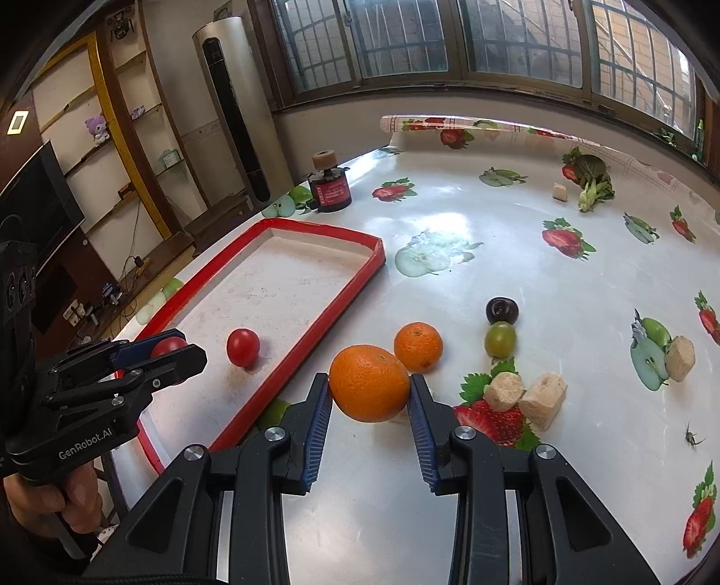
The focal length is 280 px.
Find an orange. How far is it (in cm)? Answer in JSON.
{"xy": [368, 380], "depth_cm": 10.7}
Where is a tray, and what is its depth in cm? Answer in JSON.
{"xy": [288, 277], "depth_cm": 30.3}
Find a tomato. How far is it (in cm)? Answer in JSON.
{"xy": [243, 342], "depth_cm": 21.8}
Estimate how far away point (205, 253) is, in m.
0.353
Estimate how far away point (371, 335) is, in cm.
23.3
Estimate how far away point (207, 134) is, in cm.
152.4
